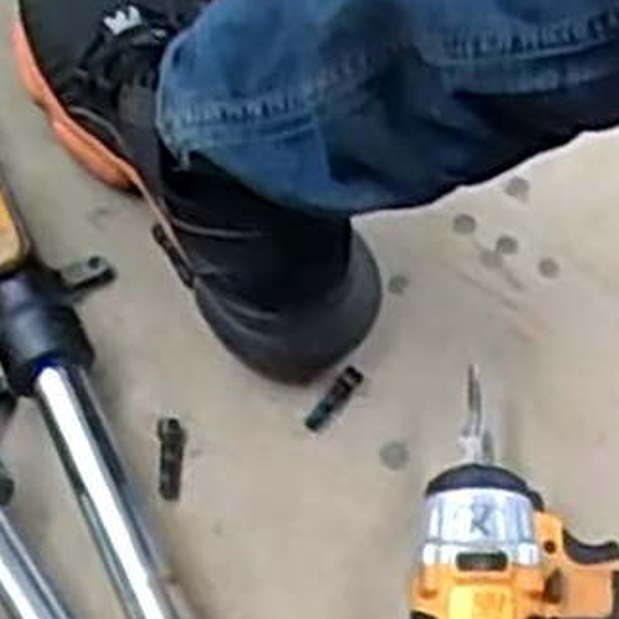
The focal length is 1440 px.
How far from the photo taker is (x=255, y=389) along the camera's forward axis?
0.73 metres

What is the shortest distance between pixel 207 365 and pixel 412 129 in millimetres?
201

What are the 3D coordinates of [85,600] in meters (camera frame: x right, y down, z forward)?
(-0.101, 0.131, 0.678)

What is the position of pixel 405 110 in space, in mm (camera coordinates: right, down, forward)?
(39, -82, 587)

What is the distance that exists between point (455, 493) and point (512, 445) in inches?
2.95

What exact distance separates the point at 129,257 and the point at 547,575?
0.28 meters

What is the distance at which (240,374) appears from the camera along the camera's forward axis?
732 millimetres

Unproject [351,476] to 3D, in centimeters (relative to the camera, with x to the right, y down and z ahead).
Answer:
(2.1, 8.0, 70.7)

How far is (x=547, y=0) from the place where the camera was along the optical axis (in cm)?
50.4

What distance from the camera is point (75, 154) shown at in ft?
2.58

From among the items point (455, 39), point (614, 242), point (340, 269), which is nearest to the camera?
point (455, 39)

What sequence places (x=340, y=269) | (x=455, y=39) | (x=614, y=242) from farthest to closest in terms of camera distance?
(x=614, y=242), (x=340, y=269), (x=455, y=39)

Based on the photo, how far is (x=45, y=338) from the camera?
2.305 feet

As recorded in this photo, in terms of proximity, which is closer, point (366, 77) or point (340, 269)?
point (366, 77)

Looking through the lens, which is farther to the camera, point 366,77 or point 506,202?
point 506,202

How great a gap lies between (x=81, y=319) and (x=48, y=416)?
0.189ft

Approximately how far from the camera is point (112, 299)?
2.469 feet

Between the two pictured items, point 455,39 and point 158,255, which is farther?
point 158,255

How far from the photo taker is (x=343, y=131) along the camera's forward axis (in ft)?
1.96

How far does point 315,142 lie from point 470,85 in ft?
0.30

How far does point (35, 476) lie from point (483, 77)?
12.32 inches

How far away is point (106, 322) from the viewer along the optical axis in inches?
29.29

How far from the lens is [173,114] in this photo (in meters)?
0.64
